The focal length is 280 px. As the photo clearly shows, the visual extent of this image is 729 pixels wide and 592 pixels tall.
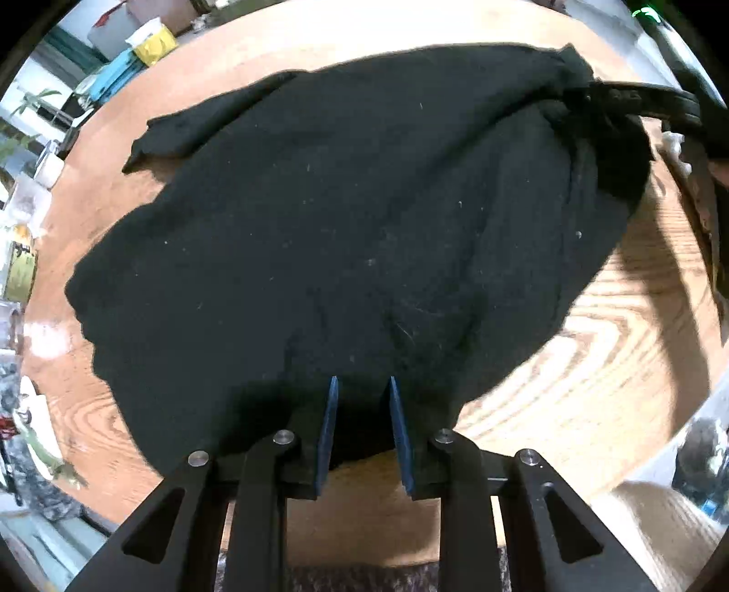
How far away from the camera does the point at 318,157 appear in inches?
5.33

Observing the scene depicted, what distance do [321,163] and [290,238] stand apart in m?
0.05

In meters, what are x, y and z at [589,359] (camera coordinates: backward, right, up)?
(-0.111, 0.120, -0.024)

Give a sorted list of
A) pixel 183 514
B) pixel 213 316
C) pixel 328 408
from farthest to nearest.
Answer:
pixel 213 316 > pixel 328 408 > pixel 183 514

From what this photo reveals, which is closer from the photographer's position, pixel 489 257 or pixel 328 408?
pixel 328 408

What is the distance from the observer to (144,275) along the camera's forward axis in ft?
0.41

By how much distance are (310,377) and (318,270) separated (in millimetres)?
46

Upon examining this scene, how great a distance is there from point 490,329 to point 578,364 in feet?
0.19

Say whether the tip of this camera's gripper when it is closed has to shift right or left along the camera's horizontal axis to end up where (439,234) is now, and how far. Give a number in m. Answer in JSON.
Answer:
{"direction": "right", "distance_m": 0.036}

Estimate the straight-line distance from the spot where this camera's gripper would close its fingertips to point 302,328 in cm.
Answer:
4.0

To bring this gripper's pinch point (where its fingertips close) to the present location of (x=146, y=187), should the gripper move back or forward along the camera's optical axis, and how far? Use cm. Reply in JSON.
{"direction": "forward", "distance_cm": 3.3}

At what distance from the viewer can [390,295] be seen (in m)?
0.12

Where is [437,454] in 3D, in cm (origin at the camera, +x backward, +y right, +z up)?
(-6.6, 2.0, -3.7)

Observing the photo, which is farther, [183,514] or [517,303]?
[517,303]

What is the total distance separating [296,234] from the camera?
12.6 cm

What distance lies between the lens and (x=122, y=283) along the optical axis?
12.3 centimetres

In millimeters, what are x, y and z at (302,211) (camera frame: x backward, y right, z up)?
(-129, -28, 49)

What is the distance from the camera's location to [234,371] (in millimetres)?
112

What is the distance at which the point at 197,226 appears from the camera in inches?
5.08

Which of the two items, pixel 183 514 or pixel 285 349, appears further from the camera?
pixel 285 349

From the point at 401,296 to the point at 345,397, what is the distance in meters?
0.05

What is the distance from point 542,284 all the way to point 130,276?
0.22 metres

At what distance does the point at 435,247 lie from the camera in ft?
0.40

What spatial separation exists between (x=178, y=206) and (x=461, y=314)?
0.16 meters

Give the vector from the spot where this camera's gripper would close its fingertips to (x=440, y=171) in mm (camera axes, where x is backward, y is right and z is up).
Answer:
(0, 42, 109)

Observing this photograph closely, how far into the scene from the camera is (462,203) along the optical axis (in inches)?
4.99

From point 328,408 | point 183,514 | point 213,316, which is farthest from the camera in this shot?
point 213,316
